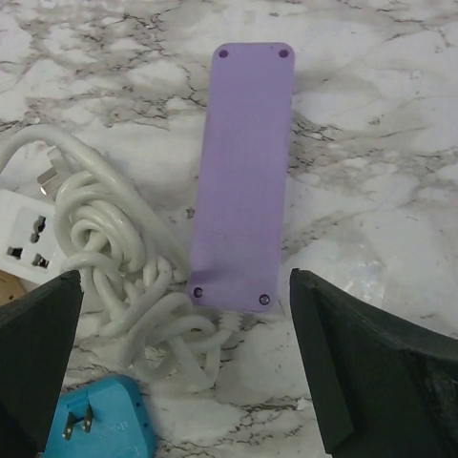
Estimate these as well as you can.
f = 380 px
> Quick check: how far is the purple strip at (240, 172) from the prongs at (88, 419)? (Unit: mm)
~168 millimetres.
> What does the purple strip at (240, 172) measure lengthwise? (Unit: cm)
~15.8 centimetres.
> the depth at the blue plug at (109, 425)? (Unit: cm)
~21.6 centimetres.
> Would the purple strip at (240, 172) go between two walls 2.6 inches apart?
Yes.
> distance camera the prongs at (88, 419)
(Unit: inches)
~8.5 inches.
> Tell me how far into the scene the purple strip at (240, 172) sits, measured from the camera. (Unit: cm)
~21.2 centimetres.
